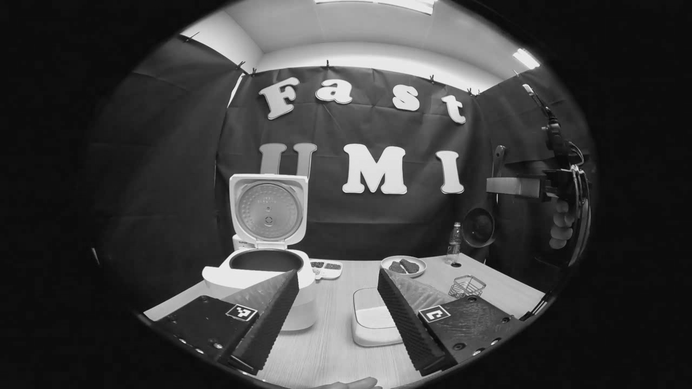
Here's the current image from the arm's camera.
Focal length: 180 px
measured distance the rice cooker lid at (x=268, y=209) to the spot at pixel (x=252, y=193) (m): 0.074
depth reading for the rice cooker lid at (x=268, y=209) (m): 0.463
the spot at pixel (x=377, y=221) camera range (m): 0.900
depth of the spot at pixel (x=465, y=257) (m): 0.722
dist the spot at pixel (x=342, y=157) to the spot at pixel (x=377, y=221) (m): 0.435
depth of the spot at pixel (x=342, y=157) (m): 0.913
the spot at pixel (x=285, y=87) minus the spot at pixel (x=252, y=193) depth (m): 0.422
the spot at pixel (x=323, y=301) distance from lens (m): 0.430
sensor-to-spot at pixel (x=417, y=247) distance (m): 0.904
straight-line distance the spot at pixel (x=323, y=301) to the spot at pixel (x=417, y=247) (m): 0.675
